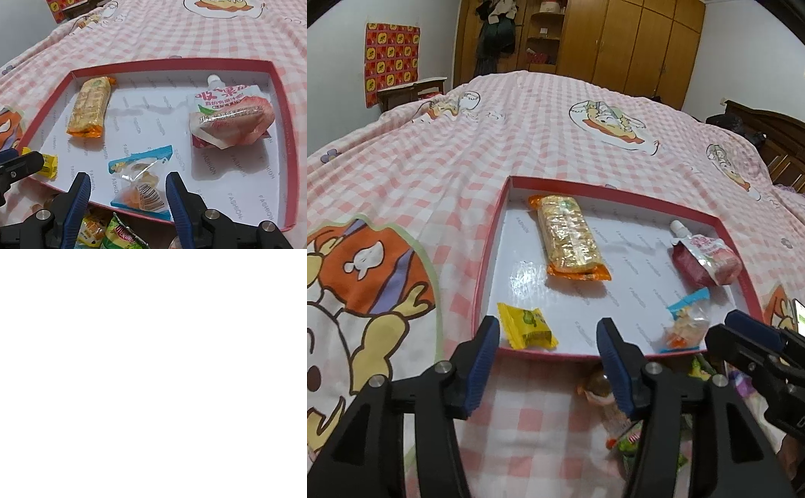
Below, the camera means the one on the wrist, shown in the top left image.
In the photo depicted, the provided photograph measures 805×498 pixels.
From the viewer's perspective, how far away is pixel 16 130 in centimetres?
26.2

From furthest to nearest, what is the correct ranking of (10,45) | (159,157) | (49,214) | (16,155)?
1. (10,45)
2. (16,155)
3. (159,157)
4. (49,214)

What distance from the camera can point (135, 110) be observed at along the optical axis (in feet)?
0.744

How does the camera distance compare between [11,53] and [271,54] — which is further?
[11,53]

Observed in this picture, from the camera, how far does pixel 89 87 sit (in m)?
0.244

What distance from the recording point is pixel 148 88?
247mm

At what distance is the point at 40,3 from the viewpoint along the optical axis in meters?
1.474

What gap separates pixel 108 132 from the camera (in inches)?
8.50

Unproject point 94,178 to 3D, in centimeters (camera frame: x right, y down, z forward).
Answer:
(-5.7, 5.3, 18.2)

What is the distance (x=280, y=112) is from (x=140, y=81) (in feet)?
0.578

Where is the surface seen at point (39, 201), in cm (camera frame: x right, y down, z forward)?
(-12.3, 8.6, 17.7)

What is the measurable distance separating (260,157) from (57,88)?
0.265 metres

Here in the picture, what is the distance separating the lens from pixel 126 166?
0.140 metres

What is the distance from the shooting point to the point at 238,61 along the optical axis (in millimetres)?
199

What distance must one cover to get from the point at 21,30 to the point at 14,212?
1.855m

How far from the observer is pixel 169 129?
0.647ft

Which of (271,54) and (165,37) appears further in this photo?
(165,37)

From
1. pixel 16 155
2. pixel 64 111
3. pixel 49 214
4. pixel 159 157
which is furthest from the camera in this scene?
pixel 64 111

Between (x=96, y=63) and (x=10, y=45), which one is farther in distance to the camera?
(x=10, y=45)

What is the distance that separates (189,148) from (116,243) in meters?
0.104

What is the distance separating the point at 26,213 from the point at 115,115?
0.158 metres

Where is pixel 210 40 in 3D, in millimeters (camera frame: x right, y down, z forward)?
(111, -157, 340)

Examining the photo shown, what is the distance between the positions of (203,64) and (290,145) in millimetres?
132
